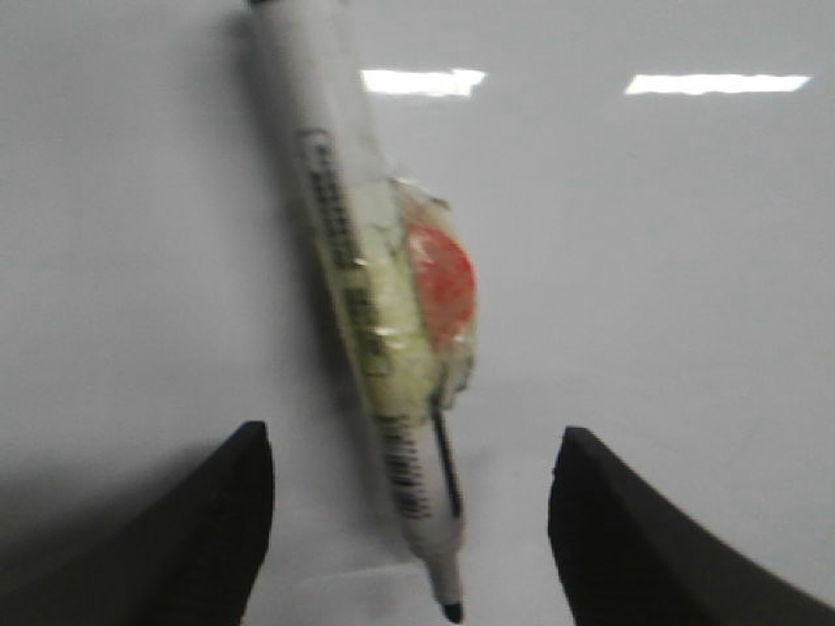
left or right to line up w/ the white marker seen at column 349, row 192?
Left, I think.
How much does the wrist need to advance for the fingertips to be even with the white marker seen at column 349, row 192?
Around 0.009m to go.
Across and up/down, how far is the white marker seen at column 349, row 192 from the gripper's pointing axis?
Shift 0.011m to the left and 0.049m up.
